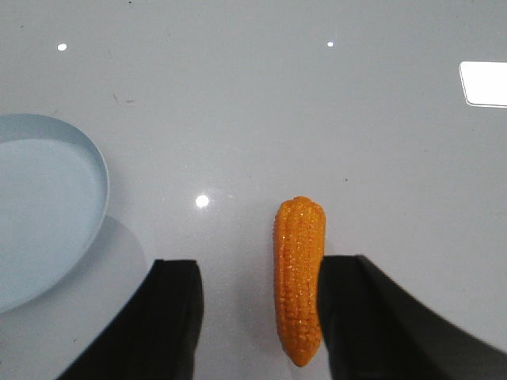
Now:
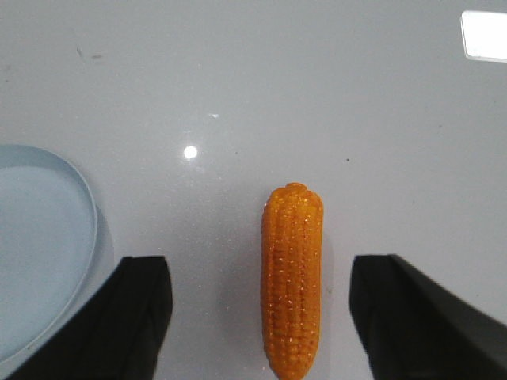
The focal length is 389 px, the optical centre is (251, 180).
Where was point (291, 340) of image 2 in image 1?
[300, 321]
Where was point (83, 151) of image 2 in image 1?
[120, 177]
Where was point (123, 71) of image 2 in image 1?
[152, 111]
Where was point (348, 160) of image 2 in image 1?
[346, 179]
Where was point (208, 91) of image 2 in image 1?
[225, 125]
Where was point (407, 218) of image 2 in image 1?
[399, 226]
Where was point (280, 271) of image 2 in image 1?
[290, 267]
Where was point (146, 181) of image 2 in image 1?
[173, 200]
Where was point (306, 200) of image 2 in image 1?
[310, 209]
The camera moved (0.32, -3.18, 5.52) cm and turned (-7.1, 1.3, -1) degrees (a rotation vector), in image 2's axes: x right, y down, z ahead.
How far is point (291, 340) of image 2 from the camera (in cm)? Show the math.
In image 1: (300, 321)
Lens distortion: small
Corrected for the turn = (300, 321) rotated by (7.1, -1.3, 1) degrees = (287, 269)
Disparity in y = 269 - 340 = -71 px
Pixels from centre = 269 - 180 = 89 px
Depth = (focal length * move down - pixels from centre * move ahead) / disparity = (389 * (-3.18) - 89 * 5.52) / (-71) = (-1237.02 - 491.28) / (-71) = -1728.3 / (-71) = 24.3 cm
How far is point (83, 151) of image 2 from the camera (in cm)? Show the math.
In image 1: (120, 177)
Lens distortion: small
Corrected for the turn = (120, 177) rotated by (7.1, -1.3, 1) degrees = (109, 126)
Disparity in x = 109 - 83 = 26 px
Pixels from centre = 109 - 251 = -142 px
Depth = (focal length * move right - pixels from centre * move ahead) / disparity = (389 * 0.32 - (-142) * 5.52) / 26 = (124.48 - (-783.84)) / 26 = 908.32 / 26 = 34.9 cm
